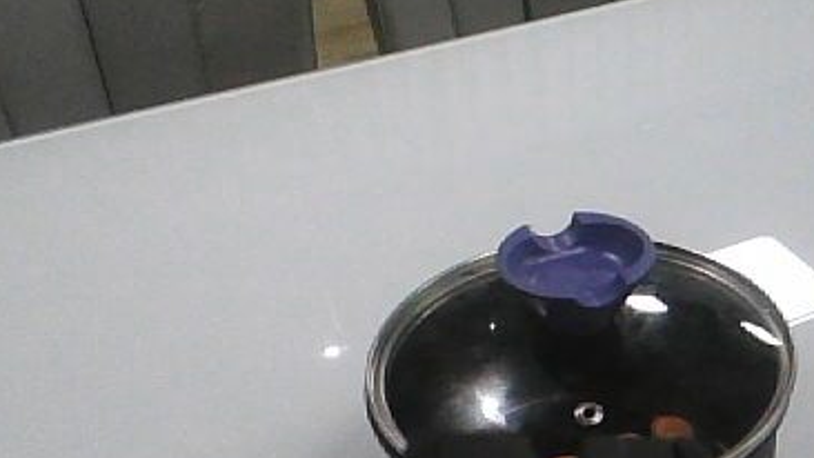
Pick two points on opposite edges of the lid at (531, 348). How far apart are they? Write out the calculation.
Physical span: about 17.0 cm
Opposite edges: (375, 341), (793, 361)
Apparent span = sqrt((793 - 375)^2 + (361 - 341)^2) = 418 px
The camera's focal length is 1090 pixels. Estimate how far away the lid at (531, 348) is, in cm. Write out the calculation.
Depth = focal length * physical span / apparent span = 1090 * 17.0 / 418 = 44.3 cm
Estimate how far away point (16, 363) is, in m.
0.60
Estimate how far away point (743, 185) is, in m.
0.71
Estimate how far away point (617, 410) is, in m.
0.40
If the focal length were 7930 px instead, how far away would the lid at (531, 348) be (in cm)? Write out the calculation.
Depth = focal length * physical span / apparent span = 7930 * 17.0 / 418 = 322.5 cm
